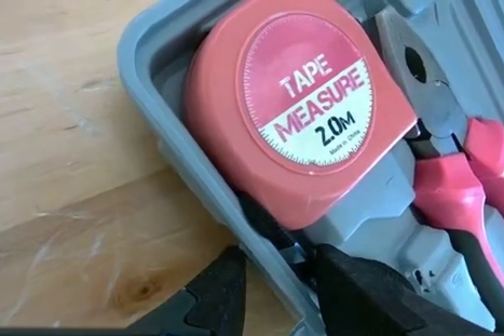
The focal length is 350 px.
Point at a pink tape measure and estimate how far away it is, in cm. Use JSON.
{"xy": [298, 111], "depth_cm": 9.0}
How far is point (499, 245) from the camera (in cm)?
13.6
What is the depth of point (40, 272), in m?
0.092
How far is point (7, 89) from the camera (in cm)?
8.9
